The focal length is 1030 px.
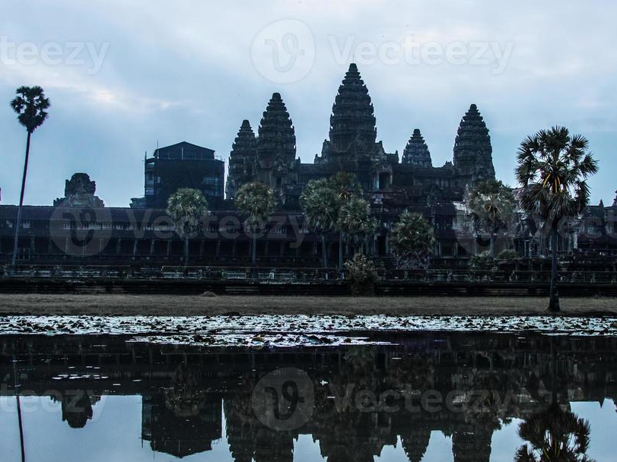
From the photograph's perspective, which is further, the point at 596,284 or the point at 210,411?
the point at 596,284

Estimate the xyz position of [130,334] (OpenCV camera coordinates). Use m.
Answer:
(-5.18, 3.03, 30.41)

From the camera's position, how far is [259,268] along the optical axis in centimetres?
7020

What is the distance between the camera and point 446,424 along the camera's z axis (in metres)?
14.8

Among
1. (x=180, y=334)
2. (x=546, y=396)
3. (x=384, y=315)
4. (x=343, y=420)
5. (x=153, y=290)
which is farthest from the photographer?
(x=153, y=290)

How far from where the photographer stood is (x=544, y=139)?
42758 millimetres

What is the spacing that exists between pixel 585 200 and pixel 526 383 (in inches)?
995

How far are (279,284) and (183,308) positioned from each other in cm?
1339

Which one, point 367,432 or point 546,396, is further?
point 546,396

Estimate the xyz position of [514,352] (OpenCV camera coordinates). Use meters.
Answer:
(5.20, 3.06, 25.83)

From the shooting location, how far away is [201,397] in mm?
17211

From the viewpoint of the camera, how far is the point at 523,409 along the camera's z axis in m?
16.1

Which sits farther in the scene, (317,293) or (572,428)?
(317,293)

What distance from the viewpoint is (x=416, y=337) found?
1200 inches

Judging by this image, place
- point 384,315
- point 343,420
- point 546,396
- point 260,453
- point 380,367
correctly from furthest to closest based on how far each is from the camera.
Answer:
point 384,315
point 380,367
point 546,396
point 343,420
point 260,453

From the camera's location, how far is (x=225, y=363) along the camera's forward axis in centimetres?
2212

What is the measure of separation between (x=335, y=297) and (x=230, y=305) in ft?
28.3

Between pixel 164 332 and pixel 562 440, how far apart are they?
19234mm

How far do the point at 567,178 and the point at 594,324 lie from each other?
8471mm

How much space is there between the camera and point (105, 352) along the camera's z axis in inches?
983

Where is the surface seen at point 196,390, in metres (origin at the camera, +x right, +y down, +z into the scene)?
(-1.93, 2.77, 17.97)

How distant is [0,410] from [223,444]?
4481mm

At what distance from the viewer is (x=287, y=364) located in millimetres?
21997
